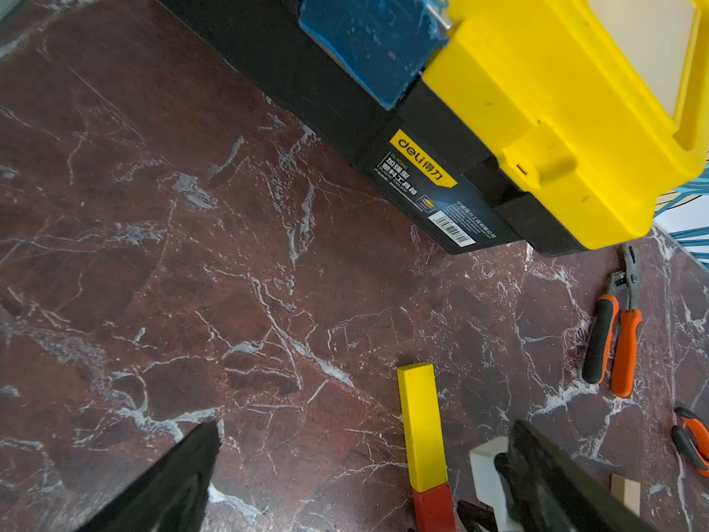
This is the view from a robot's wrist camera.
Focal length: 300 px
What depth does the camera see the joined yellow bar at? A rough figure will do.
Roughly 25 cm from the viewpoint.
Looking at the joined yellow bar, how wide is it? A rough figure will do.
That'd be about 3 cm.
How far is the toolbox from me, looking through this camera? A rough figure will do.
Around 14 cm.
